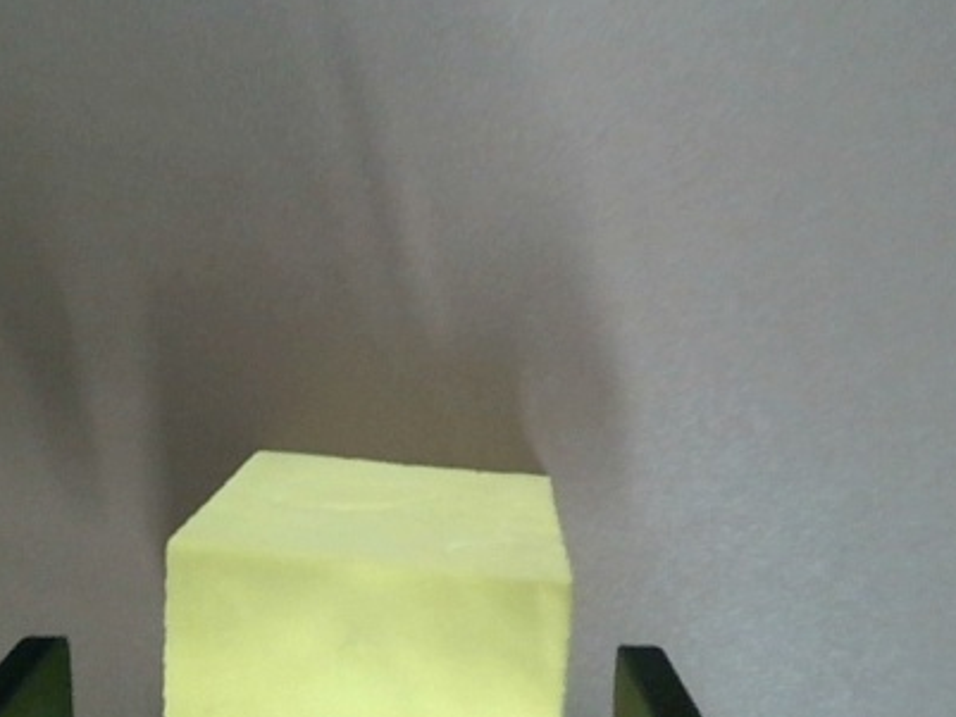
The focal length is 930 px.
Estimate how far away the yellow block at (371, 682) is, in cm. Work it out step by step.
Actual span: about 6.3 cm
Opposite edges: (164, 670), (564, 695)
Span in the image = sqrt((564 - 164)^2 + (695 - 670)^2) = 401 px
Distance = focal length * actual span / span in the image = 930 * 6.3 / 401 = 14.6 cm
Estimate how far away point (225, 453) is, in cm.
20.3
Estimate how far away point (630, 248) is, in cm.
18.9
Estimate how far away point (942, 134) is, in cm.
18.0
